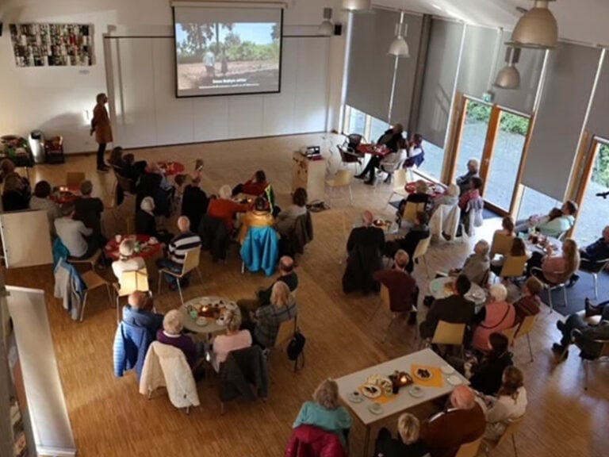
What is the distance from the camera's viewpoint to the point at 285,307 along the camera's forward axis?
602 centimetres

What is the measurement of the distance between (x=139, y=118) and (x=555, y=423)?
10392 millimetres

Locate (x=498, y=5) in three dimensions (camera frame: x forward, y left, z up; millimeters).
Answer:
(8656, -2887, 3323)

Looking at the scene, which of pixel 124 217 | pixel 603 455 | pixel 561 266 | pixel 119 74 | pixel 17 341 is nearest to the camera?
pixel 17 341

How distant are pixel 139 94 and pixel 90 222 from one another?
5768 mm

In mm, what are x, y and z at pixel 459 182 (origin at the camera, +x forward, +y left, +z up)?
(10430, -2781, 832)

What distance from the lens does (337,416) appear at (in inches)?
183

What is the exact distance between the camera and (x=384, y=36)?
1310 centimetres

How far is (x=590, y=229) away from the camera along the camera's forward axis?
962 centimetres

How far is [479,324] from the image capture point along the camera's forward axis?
632 centimetres

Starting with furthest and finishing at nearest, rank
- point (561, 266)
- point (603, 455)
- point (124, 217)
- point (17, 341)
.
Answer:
point (124, 217) > point (561, 266) > point (603, 455) > point (17, 341)

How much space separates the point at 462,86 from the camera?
37.2ft

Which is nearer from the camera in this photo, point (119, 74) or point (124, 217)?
point (124, 217)

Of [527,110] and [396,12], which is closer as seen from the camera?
[527,110]

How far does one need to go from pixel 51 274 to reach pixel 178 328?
3621 millimetres

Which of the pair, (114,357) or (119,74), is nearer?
(114,357)

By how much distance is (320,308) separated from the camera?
777 cm

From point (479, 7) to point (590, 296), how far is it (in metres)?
4.87

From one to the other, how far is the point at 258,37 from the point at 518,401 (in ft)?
35.4

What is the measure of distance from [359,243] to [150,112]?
7307mm

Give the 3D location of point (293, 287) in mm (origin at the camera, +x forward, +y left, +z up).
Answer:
(6559, 121, -666)

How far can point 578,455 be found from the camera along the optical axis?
572 centimetres

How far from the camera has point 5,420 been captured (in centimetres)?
338
